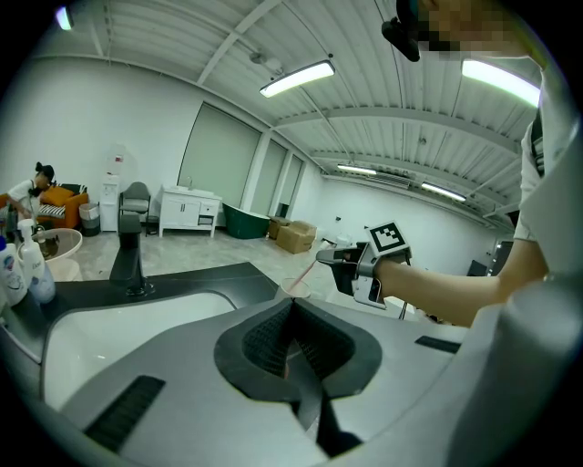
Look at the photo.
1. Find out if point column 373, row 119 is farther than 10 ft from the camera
no
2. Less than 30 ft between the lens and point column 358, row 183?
yes
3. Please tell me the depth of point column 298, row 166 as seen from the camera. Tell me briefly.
In this image, the depth of point column 298, row 166 is roughly 15.7 ft.
